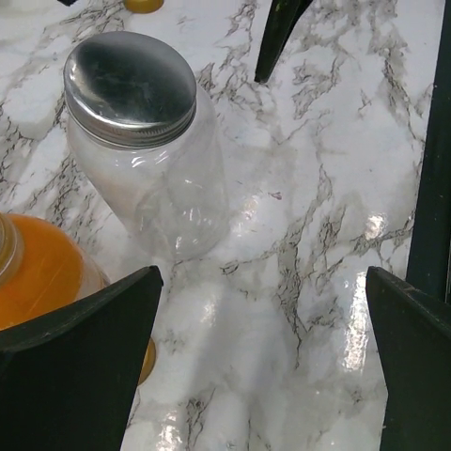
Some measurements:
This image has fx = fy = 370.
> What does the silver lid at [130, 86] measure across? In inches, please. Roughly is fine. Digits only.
2
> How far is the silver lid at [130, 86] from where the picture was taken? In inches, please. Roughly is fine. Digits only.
6
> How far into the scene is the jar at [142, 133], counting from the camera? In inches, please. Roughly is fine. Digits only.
6
